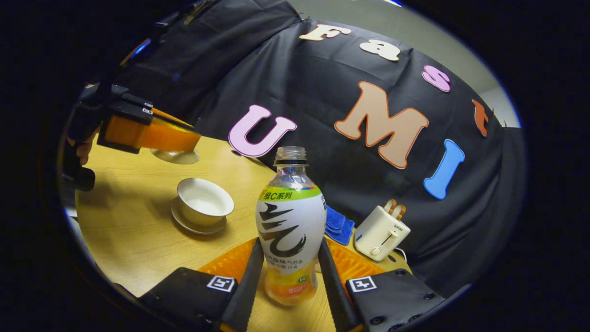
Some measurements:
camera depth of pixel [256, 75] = 30 inches.
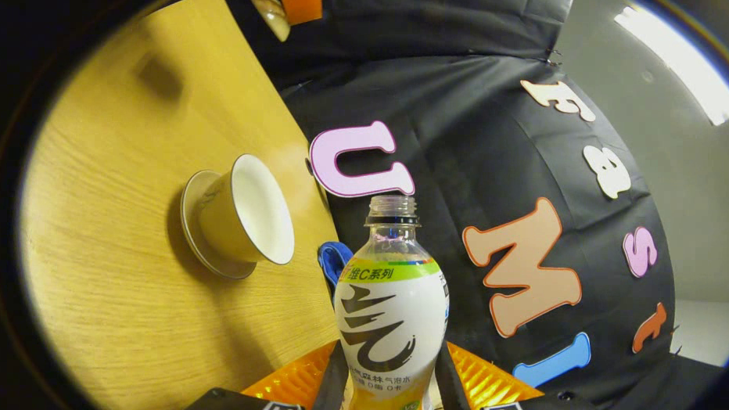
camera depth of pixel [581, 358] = 16 inches.
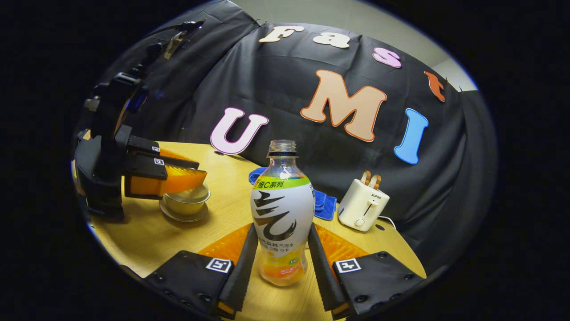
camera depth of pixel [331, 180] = 25 inches.
